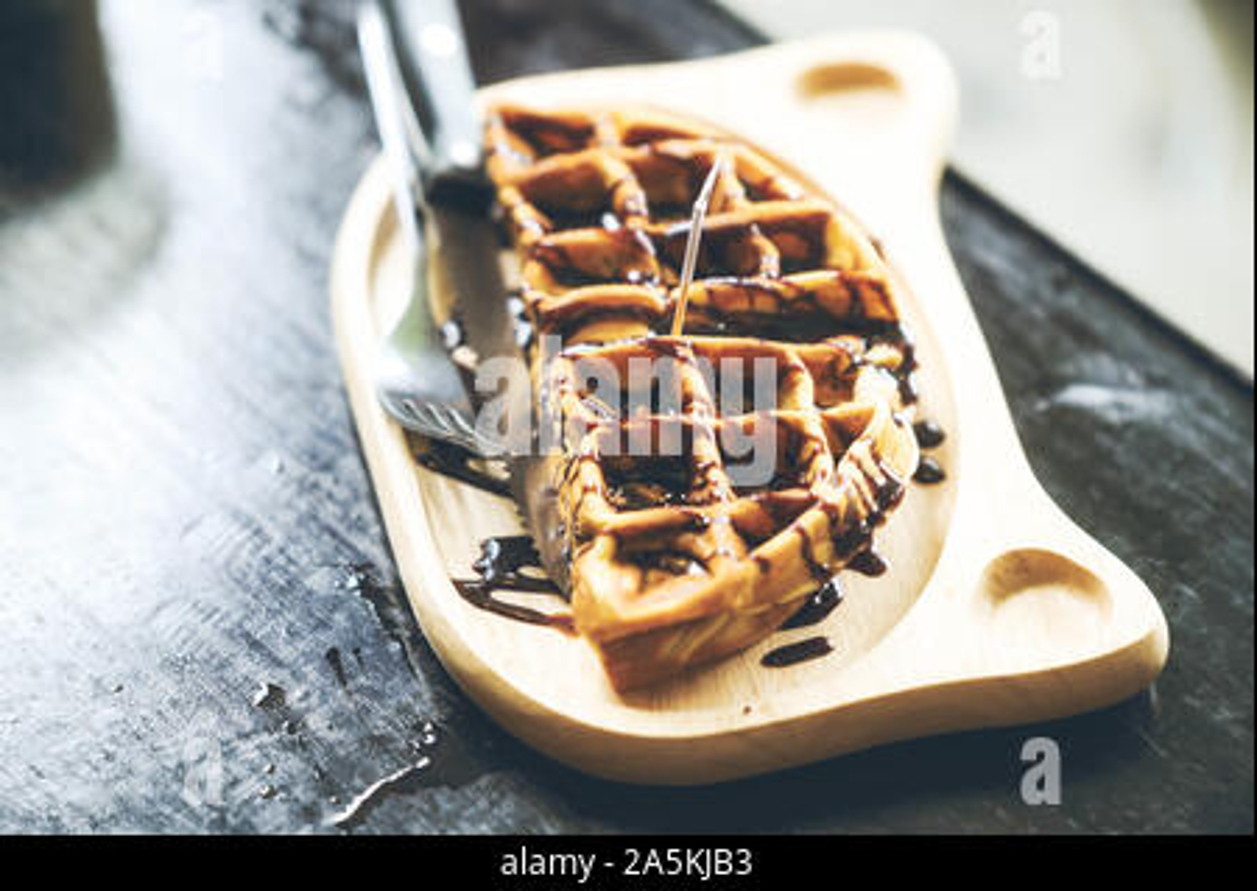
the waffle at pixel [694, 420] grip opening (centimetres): 9
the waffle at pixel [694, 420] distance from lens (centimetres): 44
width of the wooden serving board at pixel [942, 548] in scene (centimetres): 18
